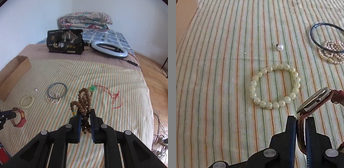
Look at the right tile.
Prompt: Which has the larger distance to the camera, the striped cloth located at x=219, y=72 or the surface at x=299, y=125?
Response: striped cloth located at x=219, y=72

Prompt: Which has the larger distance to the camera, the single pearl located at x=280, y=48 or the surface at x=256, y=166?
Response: single pearl located at x=280, y=48

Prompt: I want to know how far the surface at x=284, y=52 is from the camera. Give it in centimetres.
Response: 22

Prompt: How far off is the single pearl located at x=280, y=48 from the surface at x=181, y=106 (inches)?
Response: 6

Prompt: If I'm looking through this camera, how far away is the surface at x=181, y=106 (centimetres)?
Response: 18

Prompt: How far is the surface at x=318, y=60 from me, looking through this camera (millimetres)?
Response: 214

